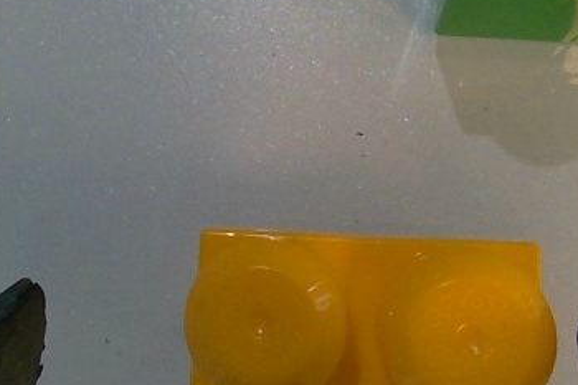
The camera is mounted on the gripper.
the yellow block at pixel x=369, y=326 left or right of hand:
Right.
